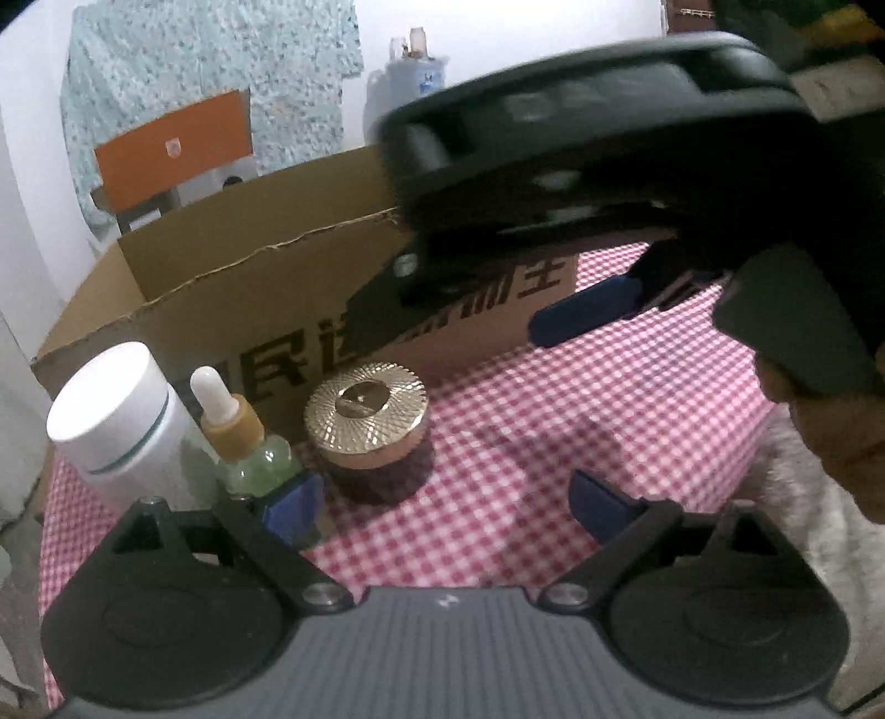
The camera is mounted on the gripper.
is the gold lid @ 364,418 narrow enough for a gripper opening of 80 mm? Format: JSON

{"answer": true}

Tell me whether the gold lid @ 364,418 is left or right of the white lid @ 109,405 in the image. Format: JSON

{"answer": "right"}

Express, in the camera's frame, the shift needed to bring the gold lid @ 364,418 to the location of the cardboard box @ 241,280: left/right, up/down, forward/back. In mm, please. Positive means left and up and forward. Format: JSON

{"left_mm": 50, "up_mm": 57, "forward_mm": -20}

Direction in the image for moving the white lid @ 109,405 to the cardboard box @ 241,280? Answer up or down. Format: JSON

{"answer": "up"}

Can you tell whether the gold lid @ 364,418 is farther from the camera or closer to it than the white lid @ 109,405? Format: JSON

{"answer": "farther"}

